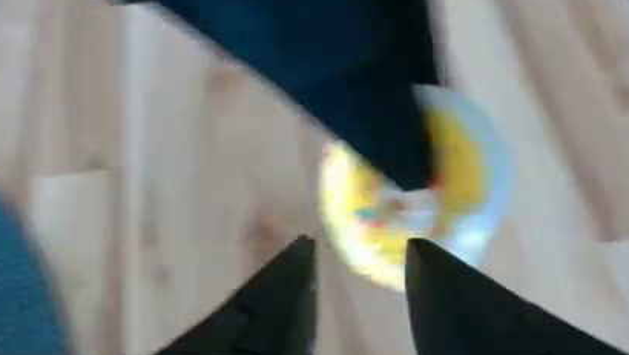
- What's the straight distance from the surface at (240, 112) over to the surface at (605, 159)?
- 7.9 inches
- What's the camera's distance to the surface at (576, 149)?
- 10.5 inches
- How far off is the surface at (445, 11) from whoever took this picture?
- 12.3 inches
